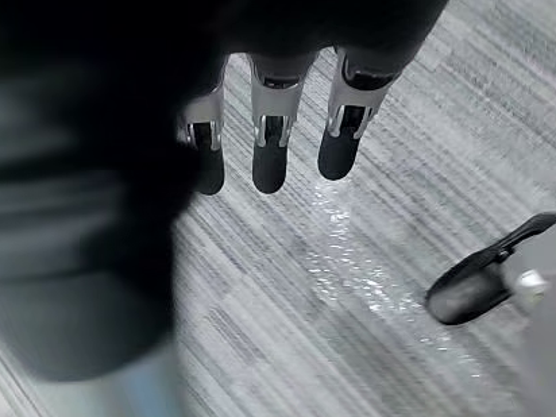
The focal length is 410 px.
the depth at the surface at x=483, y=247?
0.579 m.

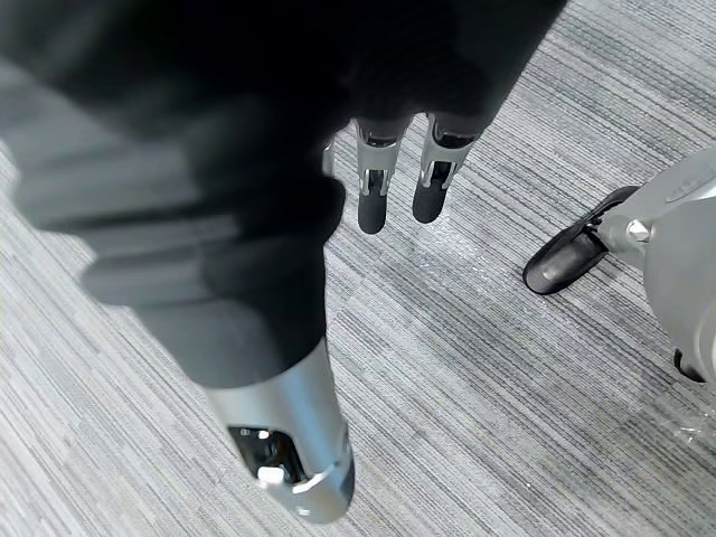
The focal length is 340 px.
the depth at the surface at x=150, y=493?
0.777 m.

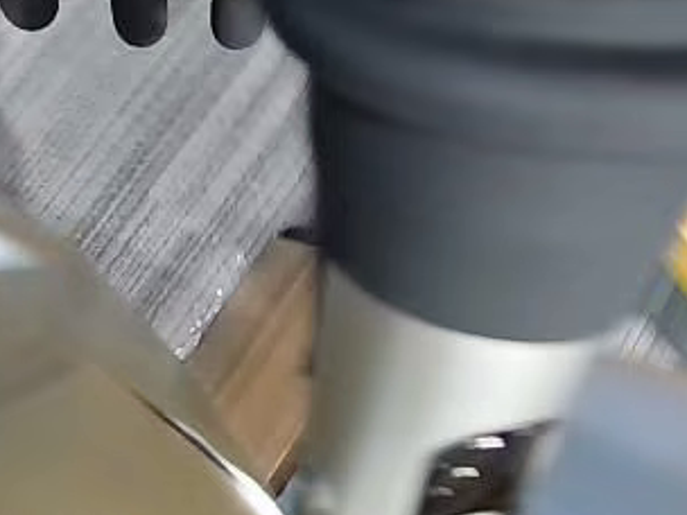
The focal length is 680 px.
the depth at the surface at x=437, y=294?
0.071 m.

